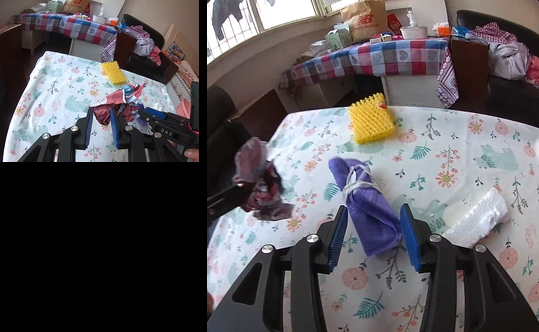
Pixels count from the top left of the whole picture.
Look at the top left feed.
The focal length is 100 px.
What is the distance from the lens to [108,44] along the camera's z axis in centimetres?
88.9

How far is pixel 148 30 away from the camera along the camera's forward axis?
1185 millimetres

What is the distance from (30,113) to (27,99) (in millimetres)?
30

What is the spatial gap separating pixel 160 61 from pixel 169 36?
25.60 inches

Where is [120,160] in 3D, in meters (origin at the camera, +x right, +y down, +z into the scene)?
(0.038, 0.143, 0.127)

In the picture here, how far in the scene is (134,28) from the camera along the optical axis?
3.709 feet

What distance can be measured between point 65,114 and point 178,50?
1.897 m

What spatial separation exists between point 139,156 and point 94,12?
66.37 inches

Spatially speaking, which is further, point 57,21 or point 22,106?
point 57,21

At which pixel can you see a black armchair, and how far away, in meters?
[142, 65], 0.969 meters

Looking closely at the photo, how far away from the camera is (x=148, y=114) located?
0.159 m

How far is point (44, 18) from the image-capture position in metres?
0.690

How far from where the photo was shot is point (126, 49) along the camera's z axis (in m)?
0.877

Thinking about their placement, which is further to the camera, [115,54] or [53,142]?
[115,54]

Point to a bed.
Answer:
(196, 79)

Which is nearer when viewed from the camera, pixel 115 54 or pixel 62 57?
pixel 62 57

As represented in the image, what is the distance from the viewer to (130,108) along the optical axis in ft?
0.445

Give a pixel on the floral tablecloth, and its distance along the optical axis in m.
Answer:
(56, 90), 0.198 m

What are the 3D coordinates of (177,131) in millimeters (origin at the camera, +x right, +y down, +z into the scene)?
(117, 73, 91)

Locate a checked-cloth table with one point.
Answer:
(71,26)

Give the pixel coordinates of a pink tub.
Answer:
(183, 107)

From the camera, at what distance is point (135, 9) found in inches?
44.78
